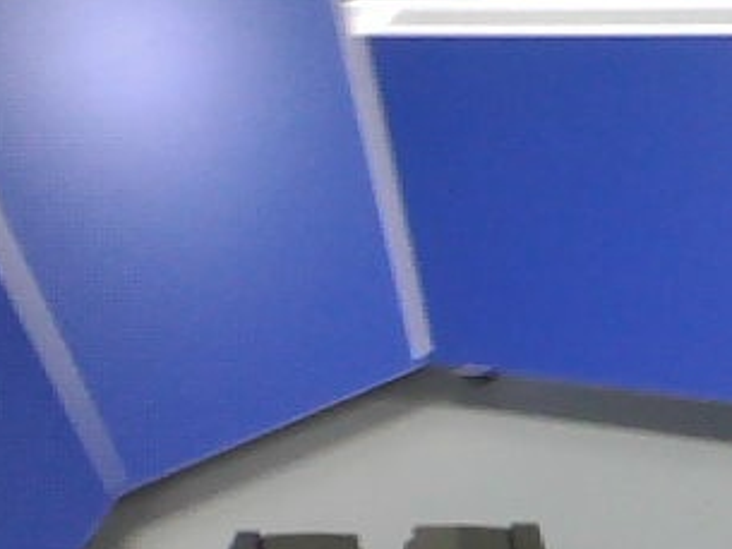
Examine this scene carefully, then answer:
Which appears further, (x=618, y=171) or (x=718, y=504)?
(x=718, y=504)

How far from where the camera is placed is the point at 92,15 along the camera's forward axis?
3.323ft

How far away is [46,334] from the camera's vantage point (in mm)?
1146

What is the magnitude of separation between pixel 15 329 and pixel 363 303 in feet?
1.176

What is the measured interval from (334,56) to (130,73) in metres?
0.190

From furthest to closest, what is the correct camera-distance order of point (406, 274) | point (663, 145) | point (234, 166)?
point (406, 274) > point (234, 166) > point (663, 145)

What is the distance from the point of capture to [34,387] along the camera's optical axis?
1155 mm

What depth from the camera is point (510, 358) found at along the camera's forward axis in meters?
1.287

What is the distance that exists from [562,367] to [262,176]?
15.36 inches

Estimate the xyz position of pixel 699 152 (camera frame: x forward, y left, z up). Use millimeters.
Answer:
(1044, -295, 108)

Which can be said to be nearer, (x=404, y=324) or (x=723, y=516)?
(x=723, y=516)

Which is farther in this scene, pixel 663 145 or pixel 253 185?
pixel 253 185

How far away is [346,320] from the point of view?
1267mm

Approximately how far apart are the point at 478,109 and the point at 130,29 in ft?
1.052

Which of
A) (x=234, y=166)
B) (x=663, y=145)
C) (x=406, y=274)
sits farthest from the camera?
(x=406, y=274)

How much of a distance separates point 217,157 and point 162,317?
180 mm

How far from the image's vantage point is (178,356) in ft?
3.976

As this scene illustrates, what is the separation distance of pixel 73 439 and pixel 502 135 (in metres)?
0.536

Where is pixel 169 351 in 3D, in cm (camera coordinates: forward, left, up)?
(120.7, 20.1, -7.9)

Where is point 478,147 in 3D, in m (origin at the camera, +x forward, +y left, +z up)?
(1.127, -0.108, 0.121)

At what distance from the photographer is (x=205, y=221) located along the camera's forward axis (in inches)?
45.15

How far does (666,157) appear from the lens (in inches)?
41.64

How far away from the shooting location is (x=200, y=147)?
1107 mm
